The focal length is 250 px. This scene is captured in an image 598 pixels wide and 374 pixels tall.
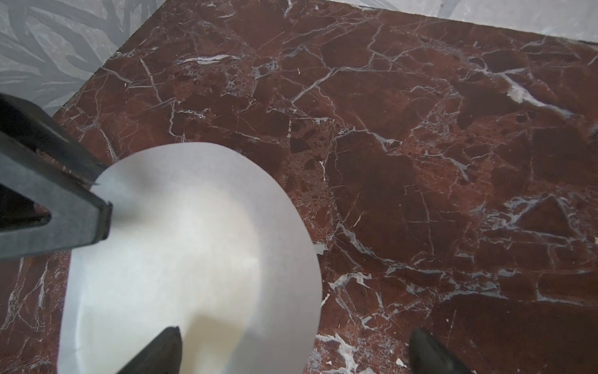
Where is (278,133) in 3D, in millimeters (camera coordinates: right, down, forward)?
(-30, -68, 352)

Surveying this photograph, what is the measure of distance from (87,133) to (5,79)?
19.0cm

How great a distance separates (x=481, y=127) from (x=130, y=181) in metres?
0.352

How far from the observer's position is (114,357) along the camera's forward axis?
9.7cm

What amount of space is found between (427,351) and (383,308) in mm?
175

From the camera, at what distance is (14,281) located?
0.328 m

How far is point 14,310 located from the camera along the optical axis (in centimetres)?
31.0

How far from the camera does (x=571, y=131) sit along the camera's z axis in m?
0.283

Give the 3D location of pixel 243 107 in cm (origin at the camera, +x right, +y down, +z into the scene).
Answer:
(-8.4, -11.1, 38.5)

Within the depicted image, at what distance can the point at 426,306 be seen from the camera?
236mm

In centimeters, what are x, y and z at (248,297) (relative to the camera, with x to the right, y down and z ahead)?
(-1.9, 3.9, 9.5)

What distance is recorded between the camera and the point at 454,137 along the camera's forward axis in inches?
11.95

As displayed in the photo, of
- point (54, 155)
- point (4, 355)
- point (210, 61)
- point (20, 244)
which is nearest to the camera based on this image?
point (20, 244)

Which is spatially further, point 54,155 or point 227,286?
point 54,155

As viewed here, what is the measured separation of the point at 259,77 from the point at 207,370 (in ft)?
1.277

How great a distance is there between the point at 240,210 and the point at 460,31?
42.1 centimetres

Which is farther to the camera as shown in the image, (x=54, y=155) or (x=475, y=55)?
(x=475, y=55)

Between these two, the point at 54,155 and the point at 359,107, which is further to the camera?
the point at 359,107

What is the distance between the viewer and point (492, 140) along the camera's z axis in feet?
0.964

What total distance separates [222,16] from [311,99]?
0.285 m

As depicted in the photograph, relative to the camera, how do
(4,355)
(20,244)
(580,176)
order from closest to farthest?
(20,244) → (580,176) → (4,355)

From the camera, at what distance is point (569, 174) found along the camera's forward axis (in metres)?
0.264

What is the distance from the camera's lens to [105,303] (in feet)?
0.335
